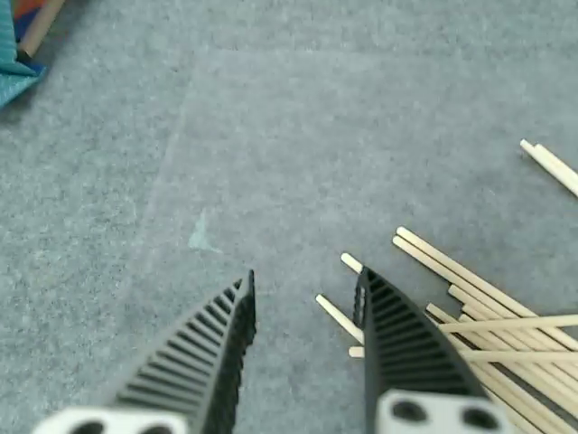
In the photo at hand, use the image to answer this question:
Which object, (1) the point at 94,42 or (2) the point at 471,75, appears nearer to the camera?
(2) the point at 471,75

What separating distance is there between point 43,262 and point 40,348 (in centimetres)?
5.8

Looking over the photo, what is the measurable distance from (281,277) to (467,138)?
0.533ft

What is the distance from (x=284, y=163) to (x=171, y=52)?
0.512 feet

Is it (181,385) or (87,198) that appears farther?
(87,198)

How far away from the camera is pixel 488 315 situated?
232 millimetres

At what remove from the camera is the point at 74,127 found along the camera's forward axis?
0.331 metres

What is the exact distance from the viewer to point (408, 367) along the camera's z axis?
0.286ft

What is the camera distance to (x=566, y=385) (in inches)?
8.38

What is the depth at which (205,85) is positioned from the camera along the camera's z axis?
0.335 metres

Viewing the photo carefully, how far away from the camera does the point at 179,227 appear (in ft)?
0.924

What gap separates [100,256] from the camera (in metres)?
0.278

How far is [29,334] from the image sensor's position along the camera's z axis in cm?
26.0

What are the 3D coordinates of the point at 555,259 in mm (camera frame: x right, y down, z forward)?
(161, 25, 245)

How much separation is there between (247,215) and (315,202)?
4.8 centimetres

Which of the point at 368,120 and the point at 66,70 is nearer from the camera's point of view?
the point at 368,120

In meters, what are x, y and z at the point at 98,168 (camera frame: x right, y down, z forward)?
(-0.143, -0.037, 0.311)

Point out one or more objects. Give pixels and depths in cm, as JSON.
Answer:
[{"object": "chopsticks", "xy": [470, 289], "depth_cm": 23.9}]
